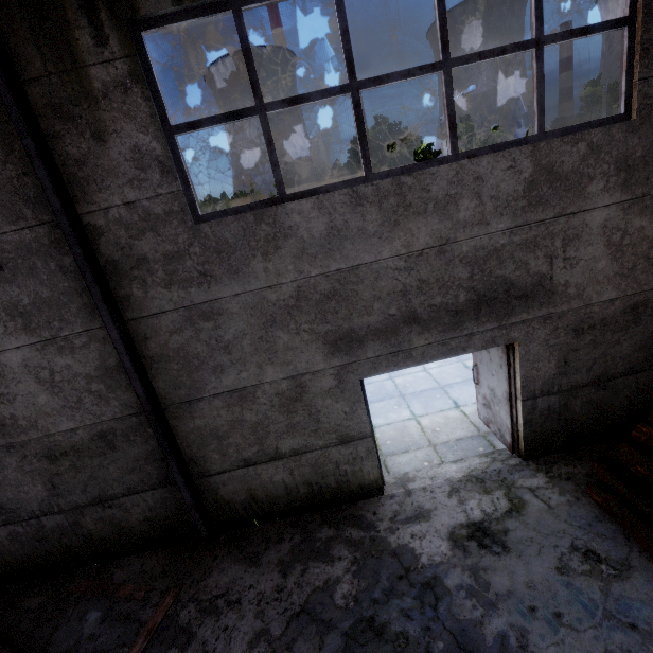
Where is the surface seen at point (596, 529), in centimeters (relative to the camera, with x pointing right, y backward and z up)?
(351, -444, -264)

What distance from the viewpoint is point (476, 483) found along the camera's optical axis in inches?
216

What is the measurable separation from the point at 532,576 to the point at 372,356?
10.6 feet

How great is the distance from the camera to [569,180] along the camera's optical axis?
14.4ft

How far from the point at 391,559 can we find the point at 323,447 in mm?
1722

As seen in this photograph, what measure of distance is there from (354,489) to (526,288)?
405cm

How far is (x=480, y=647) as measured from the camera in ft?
11.7

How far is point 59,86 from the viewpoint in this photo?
3.64 m

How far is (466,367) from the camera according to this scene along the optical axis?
9.17 m

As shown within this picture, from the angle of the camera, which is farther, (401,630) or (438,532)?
(438,532)

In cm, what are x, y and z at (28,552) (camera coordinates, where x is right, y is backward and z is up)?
(-485, -542, -367)

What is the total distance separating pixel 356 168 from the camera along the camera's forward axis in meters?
24.5

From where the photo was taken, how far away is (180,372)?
473 centimetres

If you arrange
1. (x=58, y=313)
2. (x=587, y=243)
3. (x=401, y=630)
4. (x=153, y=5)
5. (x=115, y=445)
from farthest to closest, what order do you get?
(x=115, y=445) → (x=587, y=243) → (x=58, y=313) → (x=401, y=630) → (x=153, y=5)

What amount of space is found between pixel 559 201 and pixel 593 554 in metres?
4.43

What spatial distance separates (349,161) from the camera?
2582 centimetres

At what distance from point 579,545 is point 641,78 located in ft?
18.9

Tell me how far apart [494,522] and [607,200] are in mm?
4629

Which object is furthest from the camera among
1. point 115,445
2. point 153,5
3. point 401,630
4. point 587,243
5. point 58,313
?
point 115,445

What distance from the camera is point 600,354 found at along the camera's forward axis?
17.1 feet

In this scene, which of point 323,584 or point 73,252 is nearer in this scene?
point 73,252

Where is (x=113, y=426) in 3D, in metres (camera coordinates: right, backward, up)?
(-3.09, -4.89, -1.46)

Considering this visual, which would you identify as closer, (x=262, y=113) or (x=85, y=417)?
(x=262, y=113)
